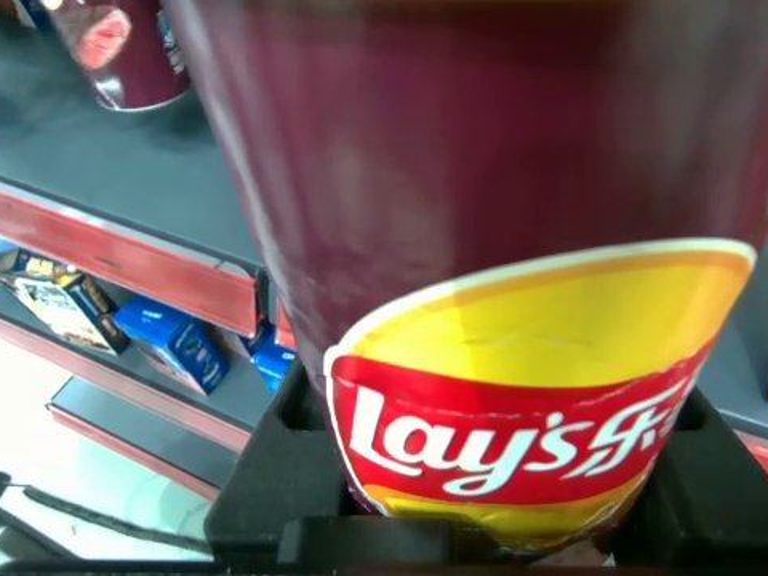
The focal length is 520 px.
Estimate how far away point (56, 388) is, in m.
1.233
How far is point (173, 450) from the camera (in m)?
1.090
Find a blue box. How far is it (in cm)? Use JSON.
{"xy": [172, 333], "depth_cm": 62.5}
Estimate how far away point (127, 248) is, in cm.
34.2
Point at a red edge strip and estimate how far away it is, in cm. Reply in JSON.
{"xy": [125, 448], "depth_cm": 111.8}
